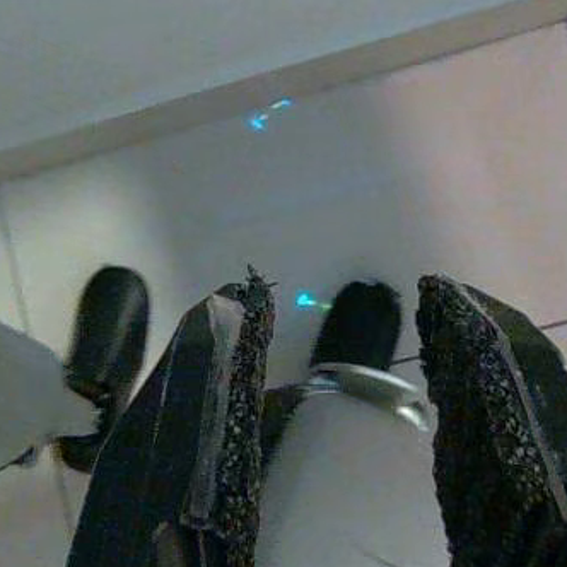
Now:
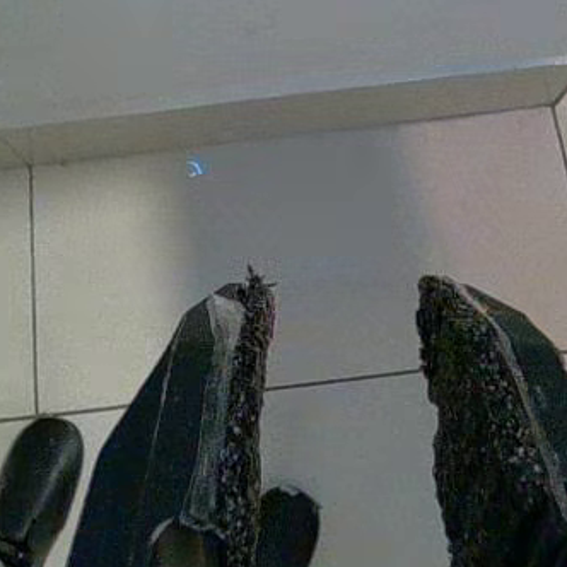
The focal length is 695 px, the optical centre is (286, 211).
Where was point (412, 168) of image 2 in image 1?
[407, 120]
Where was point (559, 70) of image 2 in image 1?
out of view
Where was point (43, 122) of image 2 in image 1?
out of view
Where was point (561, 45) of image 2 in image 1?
out of view
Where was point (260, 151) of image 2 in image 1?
[233, 127]
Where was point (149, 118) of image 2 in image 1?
[96, 125]
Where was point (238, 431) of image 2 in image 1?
on the gripper
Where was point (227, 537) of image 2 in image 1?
on the gripper
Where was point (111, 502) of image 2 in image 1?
on the gripper
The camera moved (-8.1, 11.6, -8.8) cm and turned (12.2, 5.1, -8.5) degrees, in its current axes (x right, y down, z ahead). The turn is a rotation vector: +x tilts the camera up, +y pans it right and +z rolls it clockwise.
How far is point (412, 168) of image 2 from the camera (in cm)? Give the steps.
Match in image 1: (407, 120)
Lens distortion: small
With the camera's turn undone = (407, 120) rotated by (-12.2, -5.1, 8.5) degrees = (345, 282)
Shift in y = 282 - 168 = 114 px
Pixels from centre = 282 - 211 = 71 px
Depth = (focal length · move down - pixels from centre · move ahead) / shift = (695 · 11.6 - 71 · (-8.8)) / 114 = (8062 - (-624.8)) / 114 = 8686.8 / 114 = 76.2 cm
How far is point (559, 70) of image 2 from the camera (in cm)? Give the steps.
Match in image 1: out of view, so can't triangulate
Depth ≈ 71.2 cm
